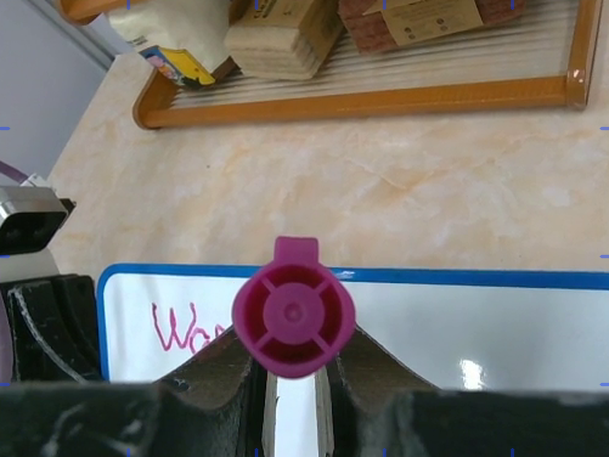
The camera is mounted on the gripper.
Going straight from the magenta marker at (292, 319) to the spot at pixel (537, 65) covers 37.8 cm.
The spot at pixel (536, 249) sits 30.8 cm from the camera.
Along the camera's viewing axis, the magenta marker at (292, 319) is 7.4 cm out.
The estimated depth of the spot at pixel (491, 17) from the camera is 38.2 cm.
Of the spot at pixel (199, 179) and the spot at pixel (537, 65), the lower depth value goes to the spot at pixel (537, 65).
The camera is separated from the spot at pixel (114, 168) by 62.6 cm.
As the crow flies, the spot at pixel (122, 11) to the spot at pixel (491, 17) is 35.7 cm.
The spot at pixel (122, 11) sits 48.4 cm from the camera.
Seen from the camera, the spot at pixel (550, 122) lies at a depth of 34.5 cm.
